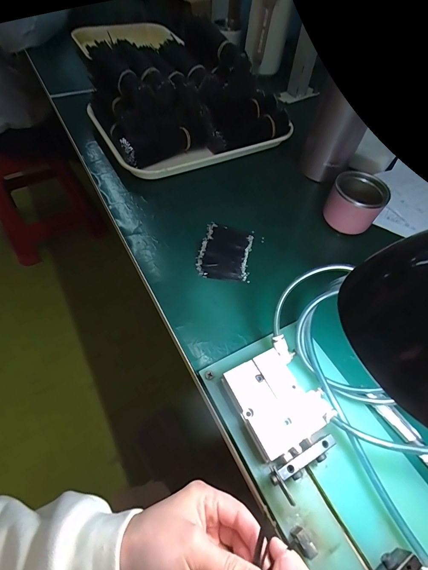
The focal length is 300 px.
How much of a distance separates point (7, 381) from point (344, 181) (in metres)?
1.577

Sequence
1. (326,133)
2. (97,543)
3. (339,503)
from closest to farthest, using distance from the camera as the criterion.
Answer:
(97,543), (339,503), (326,133)

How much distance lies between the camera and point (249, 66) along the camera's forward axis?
452mm

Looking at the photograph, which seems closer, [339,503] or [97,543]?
[97,543]

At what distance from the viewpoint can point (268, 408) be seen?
0.246 m

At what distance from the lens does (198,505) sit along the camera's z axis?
0.747ft

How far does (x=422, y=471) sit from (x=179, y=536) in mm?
206

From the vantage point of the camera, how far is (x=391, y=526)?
0.719ft

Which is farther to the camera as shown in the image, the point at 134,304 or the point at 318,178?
the point at 134,304

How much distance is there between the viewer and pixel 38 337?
137.3 centimetres

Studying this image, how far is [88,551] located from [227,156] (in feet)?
1.543

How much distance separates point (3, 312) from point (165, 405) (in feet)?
2.833

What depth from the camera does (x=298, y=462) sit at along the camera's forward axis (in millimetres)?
224

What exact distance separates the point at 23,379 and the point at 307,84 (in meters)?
1.577

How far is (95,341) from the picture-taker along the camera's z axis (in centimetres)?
108.8

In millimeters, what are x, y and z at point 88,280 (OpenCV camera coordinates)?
(-579, -19, 1374)

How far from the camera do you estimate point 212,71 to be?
0.460m

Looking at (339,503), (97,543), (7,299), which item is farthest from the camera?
(7,299)

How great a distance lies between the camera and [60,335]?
1.420 m

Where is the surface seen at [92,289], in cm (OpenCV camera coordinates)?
(-57.1, 1.9, 140.2)

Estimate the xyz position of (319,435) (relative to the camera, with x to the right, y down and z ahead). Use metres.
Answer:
(0.083, 0.119, 0.236)

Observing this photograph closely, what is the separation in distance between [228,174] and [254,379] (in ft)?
1.136

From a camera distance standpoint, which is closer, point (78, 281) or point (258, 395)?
point (258, 395)
